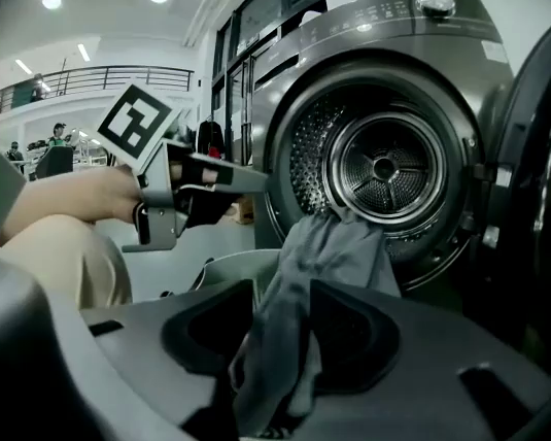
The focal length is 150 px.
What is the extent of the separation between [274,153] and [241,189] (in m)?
0.269

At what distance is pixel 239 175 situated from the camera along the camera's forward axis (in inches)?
6.18

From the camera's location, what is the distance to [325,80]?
8.97 inches

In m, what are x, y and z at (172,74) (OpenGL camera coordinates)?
(-3.166, 4.249, -2.952)

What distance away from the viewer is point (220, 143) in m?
2.875

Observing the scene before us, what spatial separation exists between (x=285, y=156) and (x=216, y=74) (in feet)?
14.475

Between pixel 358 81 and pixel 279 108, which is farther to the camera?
pixel 279 108

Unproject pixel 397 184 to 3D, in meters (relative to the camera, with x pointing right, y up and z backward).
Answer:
(0.518, 0.141, -0.544)

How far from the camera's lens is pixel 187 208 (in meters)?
0.170

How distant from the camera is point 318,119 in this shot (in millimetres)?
540

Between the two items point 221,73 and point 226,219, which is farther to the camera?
point 221,73

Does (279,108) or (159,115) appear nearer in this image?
(159,115)

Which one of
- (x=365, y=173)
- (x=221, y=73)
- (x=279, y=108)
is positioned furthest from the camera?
(x=221, y=73)

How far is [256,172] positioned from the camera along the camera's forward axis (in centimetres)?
16.8

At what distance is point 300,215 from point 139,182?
390mm

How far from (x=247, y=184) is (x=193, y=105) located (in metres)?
5.402

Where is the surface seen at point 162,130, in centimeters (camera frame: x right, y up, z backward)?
(-10.9, 8.3, -11.4)

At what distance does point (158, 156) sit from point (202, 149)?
3148 millimetres

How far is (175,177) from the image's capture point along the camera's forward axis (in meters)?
0.133

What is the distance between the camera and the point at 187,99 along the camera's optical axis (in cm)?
348.4

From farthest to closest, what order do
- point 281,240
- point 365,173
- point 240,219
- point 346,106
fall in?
point 240,219 → point 365,173 → point 346,106 → point 281,240

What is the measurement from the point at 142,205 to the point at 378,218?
30.95 inches

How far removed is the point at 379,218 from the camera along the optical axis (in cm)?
62.7
